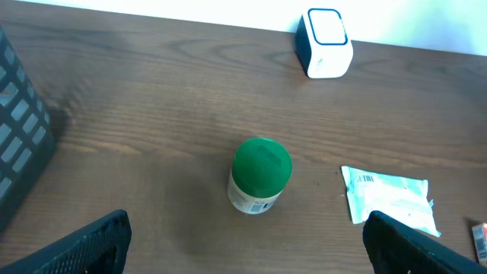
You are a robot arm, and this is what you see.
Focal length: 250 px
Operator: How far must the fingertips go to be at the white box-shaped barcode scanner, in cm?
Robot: ~44.2 cm.
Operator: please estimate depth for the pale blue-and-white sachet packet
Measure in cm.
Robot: ~34.5 cm.
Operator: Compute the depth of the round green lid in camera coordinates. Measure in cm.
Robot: ~27.0 cm.
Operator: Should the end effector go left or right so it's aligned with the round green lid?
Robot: Right.
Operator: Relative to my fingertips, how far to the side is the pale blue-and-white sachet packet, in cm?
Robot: Right 20.5 cm.
